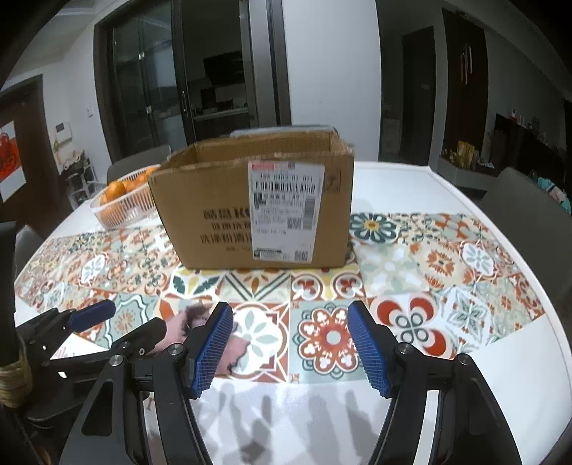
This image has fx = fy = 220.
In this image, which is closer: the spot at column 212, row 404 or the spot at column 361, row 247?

the spot at column 212, row 404

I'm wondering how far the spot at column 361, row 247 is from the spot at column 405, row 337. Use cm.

15.2 centimetres

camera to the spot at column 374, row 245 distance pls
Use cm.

31.5 centimetres

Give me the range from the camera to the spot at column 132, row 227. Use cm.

42.2 centimetres

